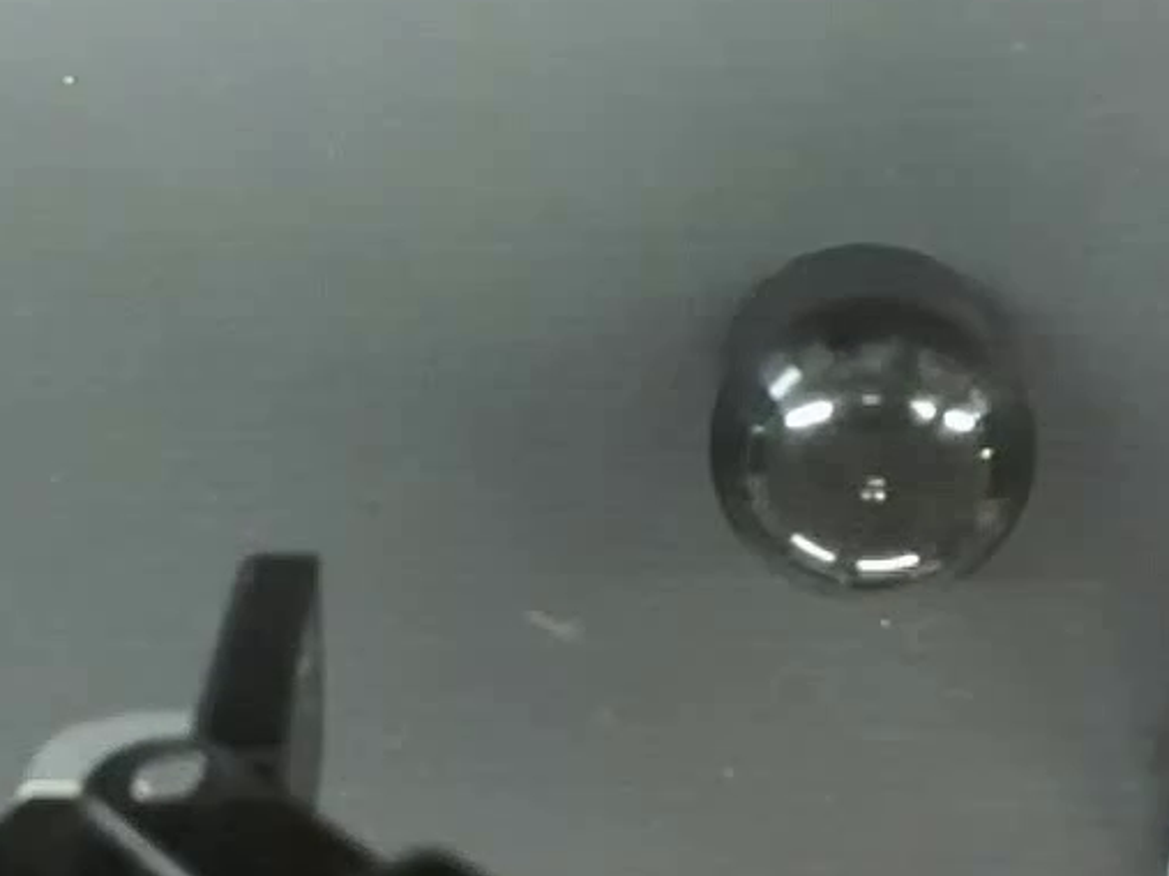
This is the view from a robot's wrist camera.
If every pixel's x were replaced by width minus x, which side would the lid land on, right or left? Answer: left
Would the lid survive a crop that discards the right half of the image? Answer: no
